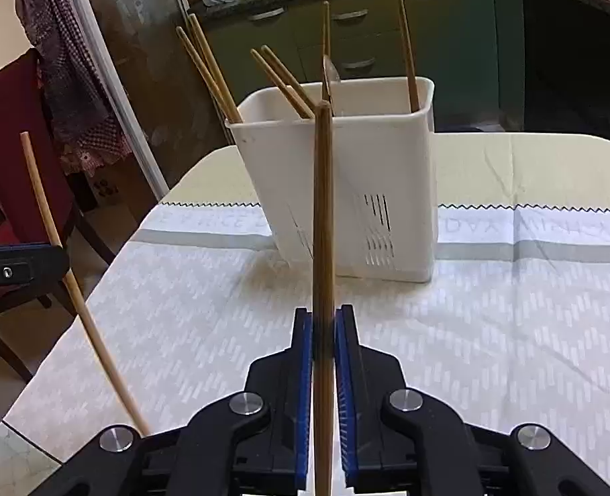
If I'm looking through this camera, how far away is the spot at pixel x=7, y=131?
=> 0.862 metres.
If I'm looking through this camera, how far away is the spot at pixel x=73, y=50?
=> 0.989 metres.
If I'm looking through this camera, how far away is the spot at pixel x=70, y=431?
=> 0.299 metres.
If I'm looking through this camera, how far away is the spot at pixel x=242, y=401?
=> 0.082 metres.
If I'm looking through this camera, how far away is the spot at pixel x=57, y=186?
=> 1.192 metres.
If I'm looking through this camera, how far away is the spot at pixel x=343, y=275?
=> 0.358 metres.
